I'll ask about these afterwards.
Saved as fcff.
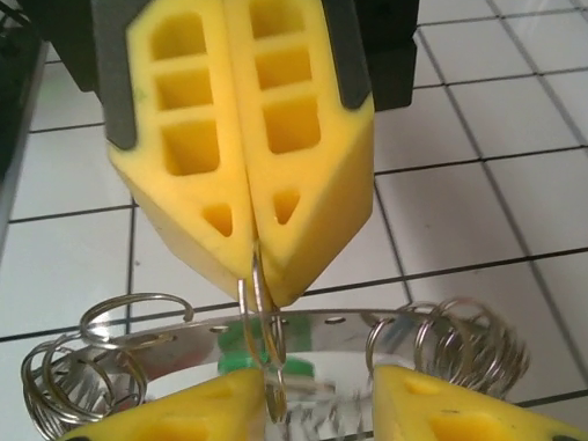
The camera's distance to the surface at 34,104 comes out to 44 centimeters.
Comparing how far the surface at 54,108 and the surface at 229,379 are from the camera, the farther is the surface at 54,108.
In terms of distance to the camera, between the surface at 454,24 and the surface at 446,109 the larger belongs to the surface at 454,24.
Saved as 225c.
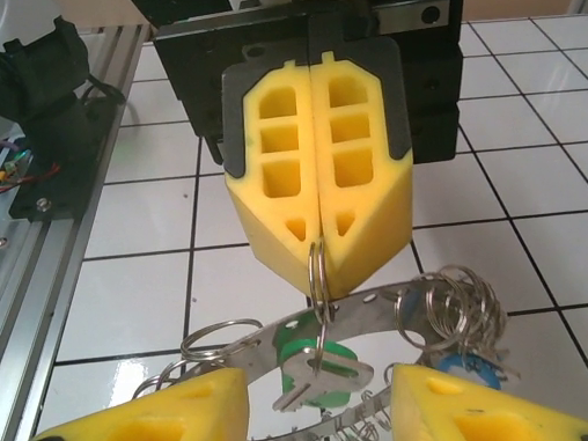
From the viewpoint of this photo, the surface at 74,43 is 43 centimeters away.
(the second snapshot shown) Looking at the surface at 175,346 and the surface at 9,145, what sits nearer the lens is the surface at 175,346.
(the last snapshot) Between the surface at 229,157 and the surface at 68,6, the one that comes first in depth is the surface at 229,157.
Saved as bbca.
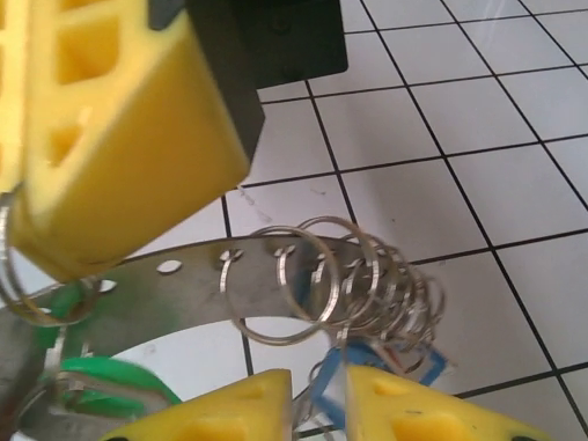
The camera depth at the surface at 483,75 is 48 centimeters.
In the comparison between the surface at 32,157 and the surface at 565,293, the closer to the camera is the surface at 32,157.
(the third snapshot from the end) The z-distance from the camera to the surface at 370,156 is 9 centimeters.
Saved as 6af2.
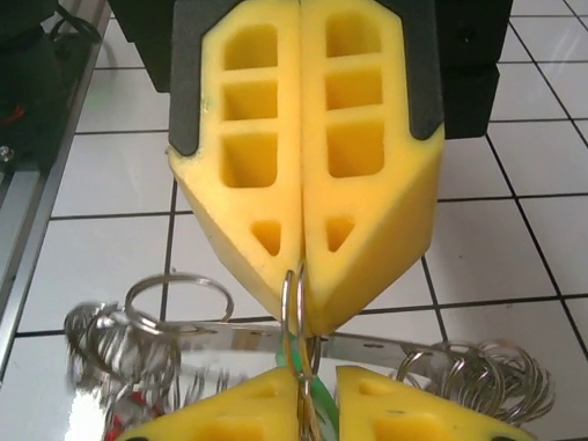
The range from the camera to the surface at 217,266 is 35 centimeters.
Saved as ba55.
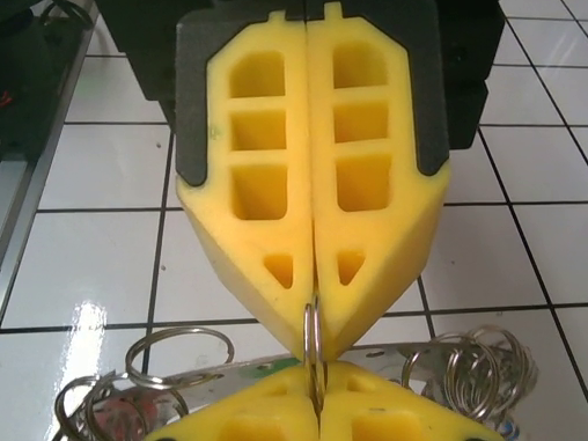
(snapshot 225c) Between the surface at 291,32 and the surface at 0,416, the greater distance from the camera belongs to the surface at 0,416.
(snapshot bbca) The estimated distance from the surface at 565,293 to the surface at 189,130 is 35 centimeters.
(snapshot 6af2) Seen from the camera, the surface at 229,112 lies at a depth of 9 centimeters.
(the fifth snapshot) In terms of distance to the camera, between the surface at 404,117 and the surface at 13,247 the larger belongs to the surface at 13,247.
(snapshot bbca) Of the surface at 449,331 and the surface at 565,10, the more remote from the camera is the surface at 565,10.
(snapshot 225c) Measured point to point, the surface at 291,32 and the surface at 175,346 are 28 centimeters apart.
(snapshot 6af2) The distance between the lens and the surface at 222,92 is 9 centimeters.
